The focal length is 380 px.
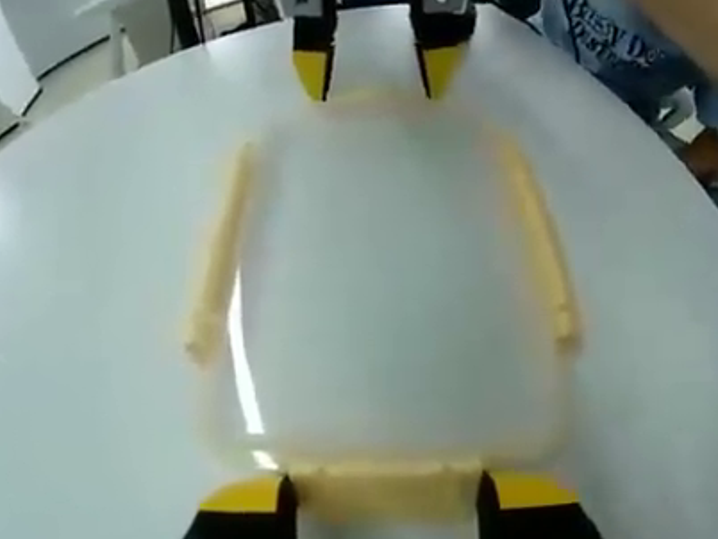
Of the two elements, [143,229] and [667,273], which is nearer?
[667,273]

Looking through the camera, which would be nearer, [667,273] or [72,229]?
[667,273]

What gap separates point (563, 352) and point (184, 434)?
0.15 metres

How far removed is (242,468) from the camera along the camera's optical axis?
4.68 inches

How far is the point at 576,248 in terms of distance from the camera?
0.16 meters

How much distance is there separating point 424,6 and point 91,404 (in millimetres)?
258

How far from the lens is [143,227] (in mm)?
187

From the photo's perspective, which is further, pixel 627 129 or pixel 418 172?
pixel 627 129

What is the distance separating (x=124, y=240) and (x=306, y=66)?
0.469 ft

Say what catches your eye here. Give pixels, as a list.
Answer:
- white round table (33, 411)

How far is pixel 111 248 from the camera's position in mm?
181

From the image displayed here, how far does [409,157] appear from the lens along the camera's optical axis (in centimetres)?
19.9

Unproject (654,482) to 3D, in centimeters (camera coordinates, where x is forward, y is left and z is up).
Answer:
(9.8, -11.9, -8.4)

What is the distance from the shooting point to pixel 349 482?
0.361 feet

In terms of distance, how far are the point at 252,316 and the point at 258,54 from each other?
263 mm

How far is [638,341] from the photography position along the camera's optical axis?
0.13 meters

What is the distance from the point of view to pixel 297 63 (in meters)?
0.20

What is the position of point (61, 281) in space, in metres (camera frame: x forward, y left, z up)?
(0.173, 0.178, -0.002)
